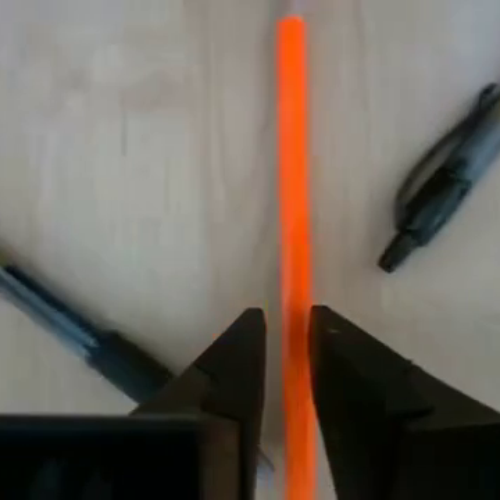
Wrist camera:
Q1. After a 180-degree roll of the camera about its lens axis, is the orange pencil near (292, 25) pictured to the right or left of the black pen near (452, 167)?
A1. Right.

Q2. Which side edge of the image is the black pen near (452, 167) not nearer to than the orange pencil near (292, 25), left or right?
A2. Left.

